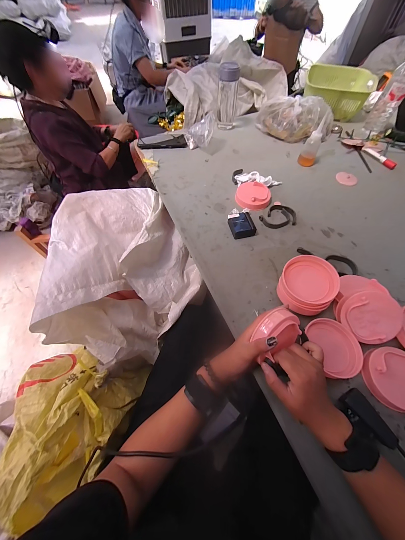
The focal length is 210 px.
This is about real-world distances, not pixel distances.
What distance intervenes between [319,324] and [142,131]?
52.53 inches

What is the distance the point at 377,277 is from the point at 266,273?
246 mm

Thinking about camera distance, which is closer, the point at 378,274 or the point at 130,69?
the point at 378,274

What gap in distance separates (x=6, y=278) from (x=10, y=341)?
1.397 feet

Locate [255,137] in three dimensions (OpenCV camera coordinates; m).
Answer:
(0.194, -0.480, 0.748)

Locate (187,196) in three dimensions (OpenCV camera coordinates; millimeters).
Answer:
(-42, -210, 593)

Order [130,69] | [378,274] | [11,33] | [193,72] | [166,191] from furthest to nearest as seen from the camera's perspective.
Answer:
[130,69] → [193,72] → [11,33] → [166,191] → [378,274]

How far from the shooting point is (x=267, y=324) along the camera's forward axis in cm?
30.8

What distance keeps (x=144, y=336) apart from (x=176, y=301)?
122mm

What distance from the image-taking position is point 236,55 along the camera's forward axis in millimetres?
1054

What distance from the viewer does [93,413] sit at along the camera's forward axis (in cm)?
35.5

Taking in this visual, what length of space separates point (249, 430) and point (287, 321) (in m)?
0.289

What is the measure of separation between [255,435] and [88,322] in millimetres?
438

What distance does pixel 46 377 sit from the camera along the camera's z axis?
420mm

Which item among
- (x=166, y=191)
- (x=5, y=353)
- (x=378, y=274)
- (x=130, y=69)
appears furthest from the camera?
(x=130, y=69)

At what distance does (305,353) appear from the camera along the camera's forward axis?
0.317 m

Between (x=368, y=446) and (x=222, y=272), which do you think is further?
(x=222, y=272)

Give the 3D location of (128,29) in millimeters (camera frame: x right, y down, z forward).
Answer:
(-450, -1456, 1252)

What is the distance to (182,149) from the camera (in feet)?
2.338

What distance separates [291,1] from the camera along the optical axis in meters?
1.381

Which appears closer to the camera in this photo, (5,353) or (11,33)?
(11,33)

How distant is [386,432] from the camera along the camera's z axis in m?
0.286

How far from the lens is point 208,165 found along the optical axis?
66.7cm
